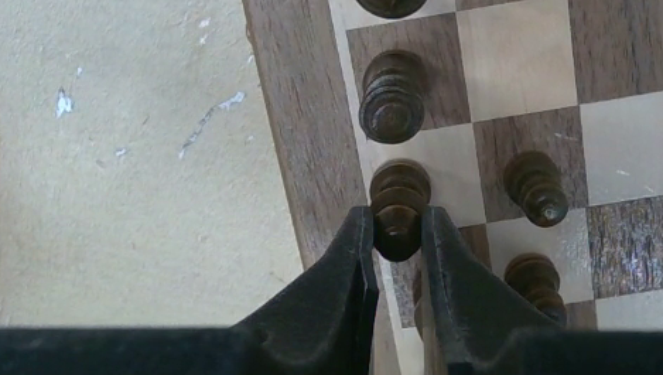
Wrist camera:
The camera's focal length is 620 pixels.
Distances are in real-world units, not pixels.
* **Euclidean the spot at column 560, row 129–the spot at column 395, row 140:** 6.4 cm
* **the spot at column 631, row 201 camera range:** 16.9 cm
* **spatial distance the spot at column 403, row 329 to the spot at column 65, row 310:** 12.2 cm
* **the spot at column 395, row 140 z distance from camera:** 12.5 cm
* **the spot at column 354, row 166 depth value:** 17.5 cm
